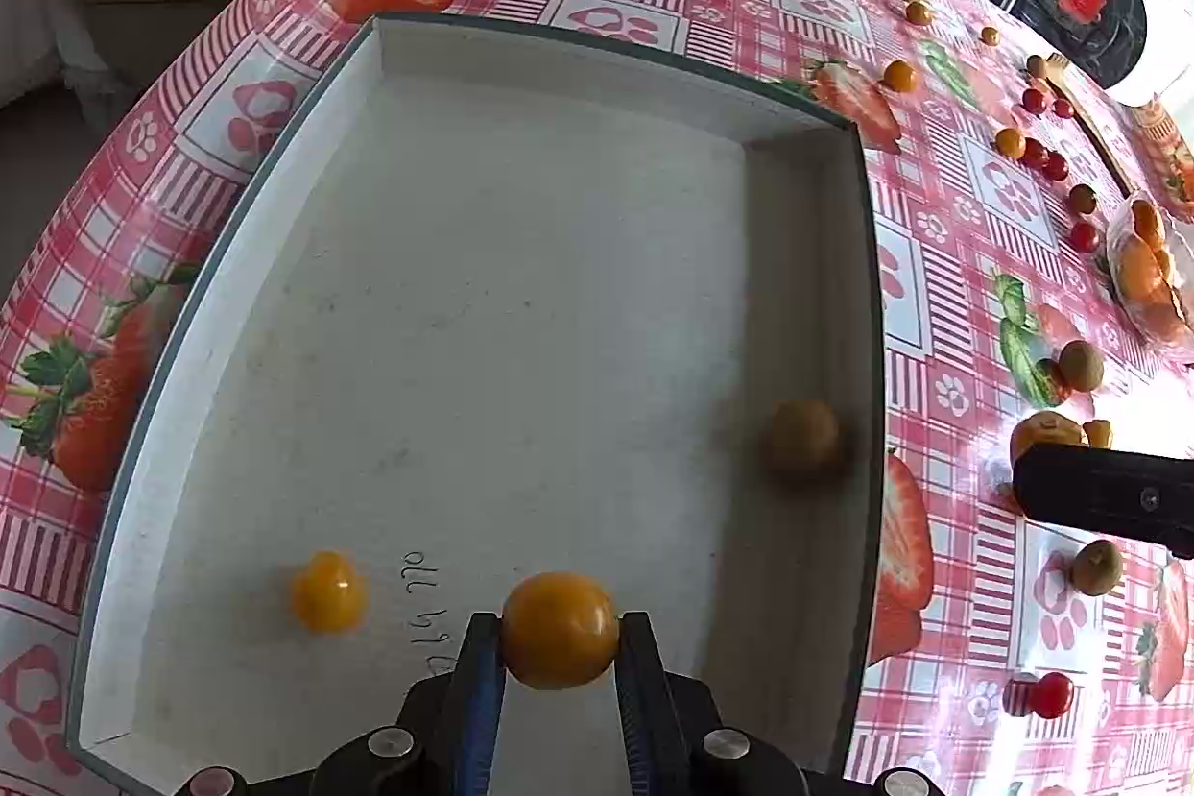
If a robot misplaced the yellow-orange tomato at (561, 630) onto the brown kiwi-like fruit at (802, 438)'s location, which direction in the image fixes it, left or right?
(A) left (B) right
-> A
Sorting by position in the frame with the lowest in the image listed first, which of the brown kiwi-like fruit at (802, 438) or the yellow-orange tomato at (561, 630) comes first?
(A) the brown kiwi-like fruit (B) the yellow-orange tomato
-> B
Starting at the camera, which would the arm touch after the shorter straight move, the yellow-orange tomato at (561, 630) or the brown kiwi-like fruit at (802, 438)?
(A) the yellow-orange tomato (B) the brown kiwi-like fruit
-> A
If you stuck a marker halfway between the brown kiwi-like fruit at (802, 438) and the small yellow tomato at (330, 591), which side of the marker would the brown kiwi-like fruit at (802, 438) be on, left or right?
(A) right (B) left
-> A
